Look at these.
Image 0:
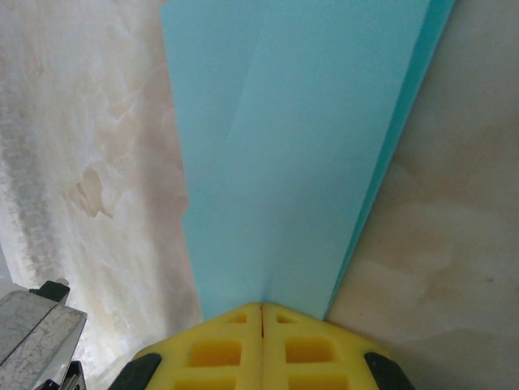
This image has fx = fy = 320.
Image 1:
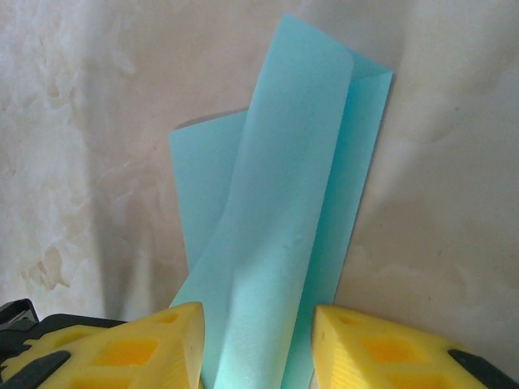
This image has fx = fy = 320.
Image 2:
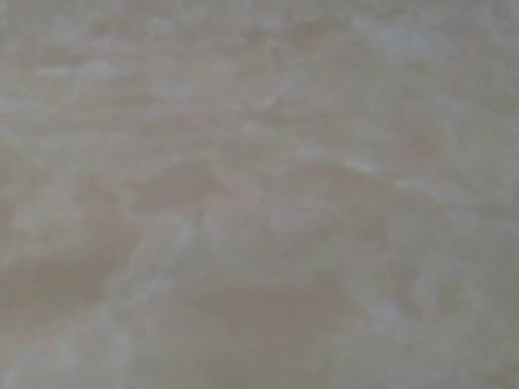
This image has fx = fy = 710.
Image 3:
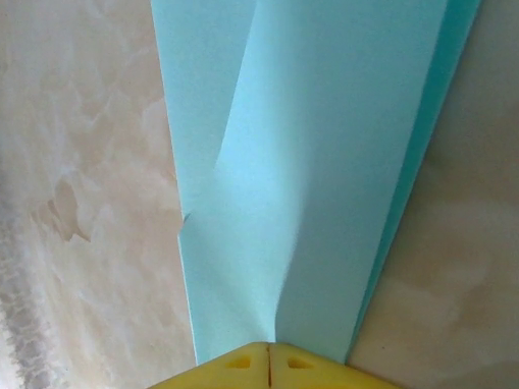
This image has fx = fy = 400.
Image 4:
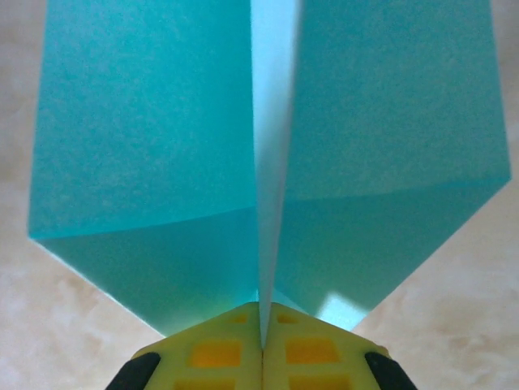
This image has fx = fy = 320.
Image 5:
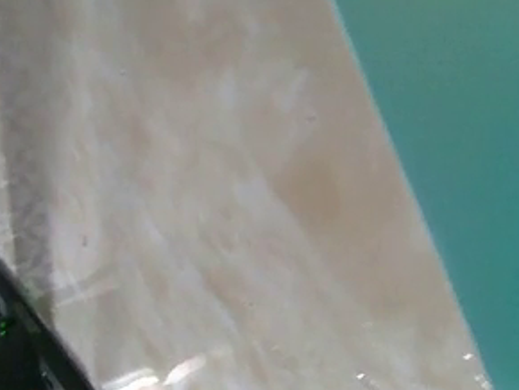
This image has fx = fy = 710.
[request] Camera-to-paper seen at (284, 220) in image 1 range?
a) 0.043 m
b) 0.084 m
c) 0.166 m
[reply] b
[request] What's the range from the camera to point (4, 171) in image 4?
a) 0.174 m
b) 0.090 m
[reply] a
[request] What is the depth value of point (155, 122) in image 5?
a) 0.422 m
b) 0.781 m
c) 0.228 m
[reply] c
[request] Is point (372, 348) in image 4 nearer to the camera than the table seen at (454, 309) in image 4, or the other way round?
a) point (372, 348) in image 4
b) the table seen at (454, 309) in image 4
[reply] a
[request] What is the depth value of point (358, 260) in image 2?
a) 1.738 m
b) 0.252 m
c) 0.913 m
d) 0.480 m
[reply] b
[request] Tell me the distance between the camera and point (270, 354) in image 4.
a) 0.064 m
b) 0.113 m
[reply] a
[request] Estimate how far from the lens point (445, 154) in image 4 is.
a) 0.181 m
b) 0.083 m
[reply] b
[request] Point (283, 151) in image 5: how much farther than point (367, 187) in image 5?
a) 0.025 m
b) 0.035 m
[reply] a
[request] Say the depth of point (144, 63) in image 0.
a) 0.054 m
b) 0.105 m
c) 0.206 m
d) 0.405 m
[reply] b
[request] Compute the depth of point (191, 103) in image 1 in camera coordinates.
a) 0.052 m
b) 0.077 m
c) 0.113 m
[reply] c
